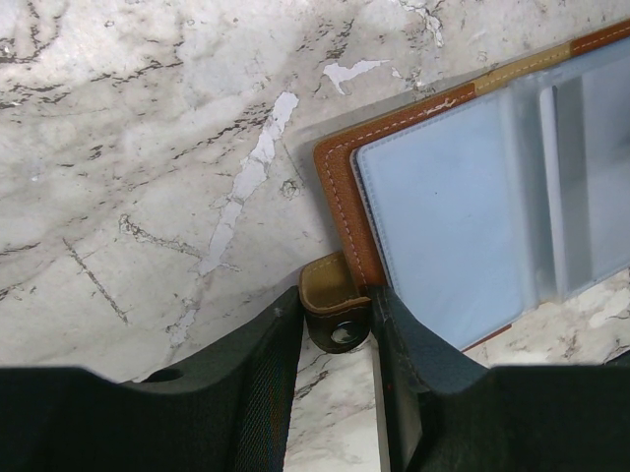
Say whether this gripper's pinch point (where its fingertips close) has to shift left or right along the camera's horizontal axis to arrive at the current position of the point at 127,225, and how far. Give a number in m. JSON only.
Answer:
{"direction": "left", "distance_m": 0.063}

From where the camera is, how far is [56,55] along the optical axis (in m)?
0.114

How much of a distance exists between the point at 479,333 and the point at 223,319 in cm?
9.9

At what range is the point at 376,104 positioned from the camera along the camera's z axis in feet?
0.447

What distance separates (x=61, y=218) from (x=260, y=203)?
0.182 ft

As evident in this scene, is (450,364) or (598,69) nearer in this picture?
(450,364)

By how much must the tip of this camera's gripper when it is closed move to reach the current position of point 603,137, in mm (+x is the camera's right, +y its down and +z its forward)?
(101, -58, 2)

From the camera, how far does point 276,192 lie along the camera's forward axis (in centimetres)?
13.9

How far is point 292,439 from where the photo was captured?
17.6cm

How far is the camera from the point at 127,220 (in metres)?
0.131

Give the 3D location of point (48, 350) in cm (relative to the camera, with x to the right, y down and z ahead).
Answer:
(-8.2, 3.5, 13.9)

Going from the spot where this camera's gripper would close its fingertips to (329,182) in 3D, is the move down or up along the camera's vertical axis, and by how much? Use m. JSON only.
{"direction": "up", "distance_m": 0.037}

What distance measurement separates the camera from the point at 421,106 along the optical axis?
0.436ft

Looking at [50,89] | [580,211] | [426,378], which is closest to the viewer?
[426,378]

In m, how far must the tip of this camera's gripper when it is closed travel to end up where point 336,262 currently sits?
0.011

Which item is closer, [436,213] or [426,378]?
[426,378]

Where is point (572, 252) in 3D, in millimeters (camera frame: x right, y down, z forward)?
(105, 7, 164)

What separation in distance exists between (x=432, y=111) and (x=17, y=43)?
0.112 metres

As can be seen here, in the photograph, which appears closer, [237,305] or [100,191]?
[100,191]

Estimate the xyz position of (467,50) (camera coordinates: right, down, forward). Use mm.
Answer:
(50, -61, 137)

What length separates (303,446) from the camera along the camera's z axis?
178 millimetres

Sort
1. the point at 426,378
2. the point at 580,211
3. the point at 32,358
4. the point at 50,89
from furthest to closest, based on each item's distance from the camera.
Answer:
1. the point at 580,211
2. the point at 32,358
3. the point at 50,89
4. the point at 426,378

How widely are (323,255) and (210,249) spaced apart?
0.038 metres

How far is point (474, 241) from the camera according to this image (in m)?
0.150

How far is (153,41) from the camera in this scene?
0.384ft

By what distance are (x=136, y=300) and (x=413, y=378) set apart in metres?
0.101

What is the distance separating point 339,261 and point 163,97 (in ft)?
0.241
